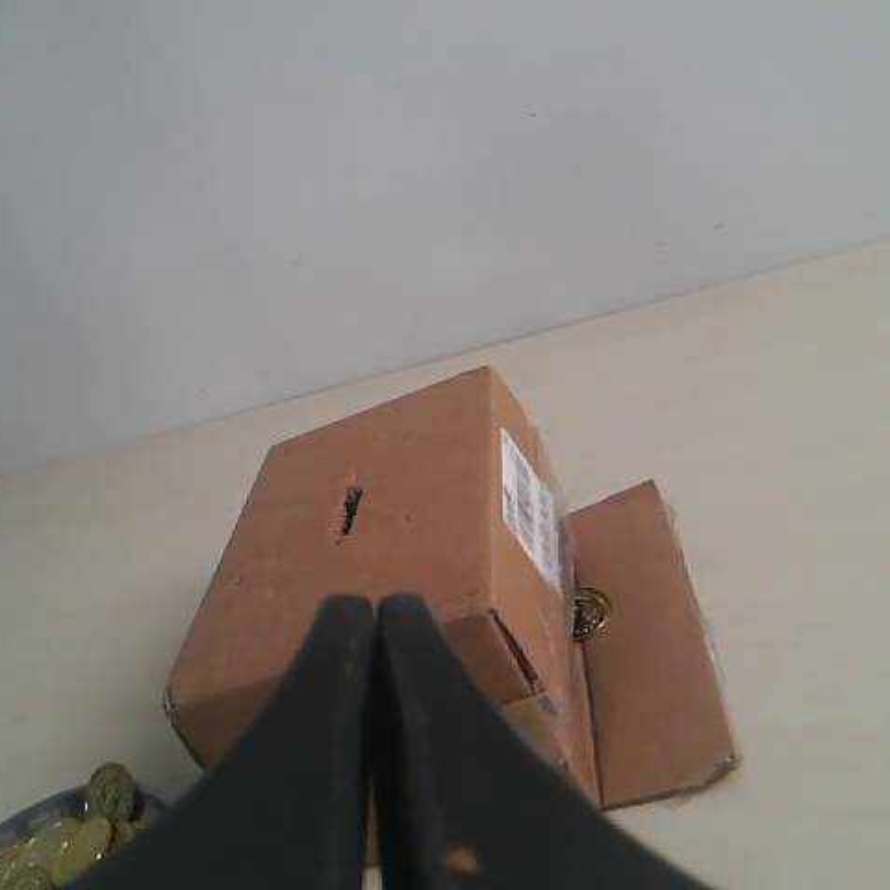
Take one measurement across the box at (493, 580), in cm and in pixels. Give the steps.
Physical size ≈ 20.6 cm
Edge pixels: (225, 552), (691, 602)
Apparent size = √((691 − 225)² + (602 − 552)²) = 469 px
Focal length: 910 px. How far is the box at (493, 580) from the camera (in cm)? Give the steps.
Distance from the camera = focal length × physical size ÷ apparent size = 910 × 20.6 ÷ 469 = 40.0 cm
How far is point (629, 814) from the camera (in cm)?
33.0
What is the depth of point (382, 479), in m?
0.402
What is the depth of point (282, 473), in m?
0.459
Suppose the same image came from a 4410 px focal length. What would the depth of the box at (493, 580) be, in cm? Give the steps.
Distance from the camera = focal length × physical size ÷ apparent size = 4410 × 20.6 ÷ 469 = 193.7 cm
